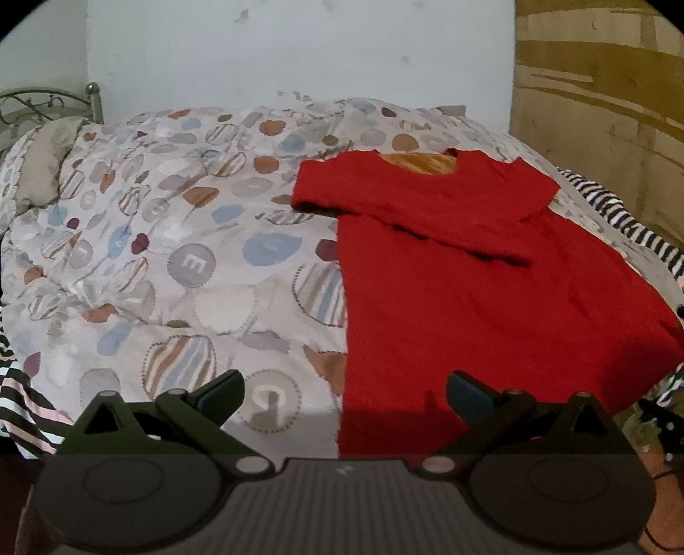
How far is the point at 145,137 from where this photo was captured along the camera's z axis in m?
0.60

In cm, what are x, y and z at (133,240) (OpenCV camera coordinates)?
(-34.3, -9.0, 42.4)

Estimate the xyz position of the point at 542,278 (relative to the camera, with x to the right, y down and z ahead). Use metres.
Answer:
(0.211, -0.018, 0.293)

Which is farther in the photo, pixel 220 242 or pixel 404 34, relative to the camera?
pixel 404 34

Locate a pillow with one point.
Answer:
(47, 167)

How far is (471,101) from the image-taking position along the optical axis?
1.35 m

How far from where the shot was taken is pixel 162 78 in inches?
45.73

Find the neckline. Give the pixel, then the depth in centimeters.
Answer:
(421, 162), 55.5 centimeters

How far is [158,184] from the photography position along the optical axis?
47.3 cm

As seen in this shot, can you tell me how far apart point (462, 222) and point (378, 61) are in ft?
4.49

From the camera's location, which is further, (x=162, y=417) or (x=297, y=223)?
(x=297, y=223)

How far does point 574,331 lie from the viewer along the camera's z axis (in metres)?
0.23

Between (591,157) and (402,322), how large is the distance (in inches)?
48.06

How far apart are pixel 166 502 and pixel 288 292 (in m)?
0.26

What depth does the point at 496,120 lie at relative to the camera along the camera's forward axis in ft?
4.61

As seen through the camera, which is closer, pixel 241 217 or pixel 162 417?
pixel 162 417

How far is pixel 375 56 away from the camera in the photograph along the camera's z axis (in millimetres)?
1216

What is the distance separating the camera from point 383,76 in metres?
1.28

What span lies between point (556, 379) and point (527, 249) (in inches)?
7.28

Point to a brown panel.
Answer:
(597, 112)
